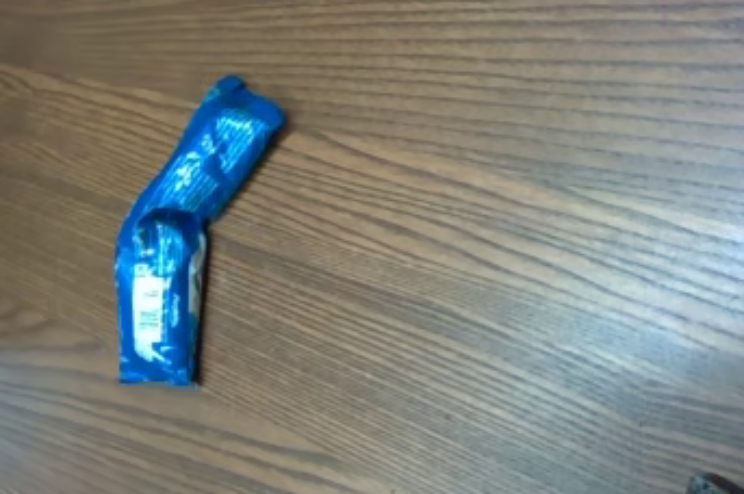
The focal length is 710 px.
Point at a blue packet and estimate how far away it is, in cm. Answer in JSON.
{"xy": [235, 124], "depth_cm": 38.9}
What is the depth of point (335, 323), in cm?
37.6
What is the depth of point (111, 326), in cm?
45.2
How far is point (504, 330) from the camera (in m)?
0.33
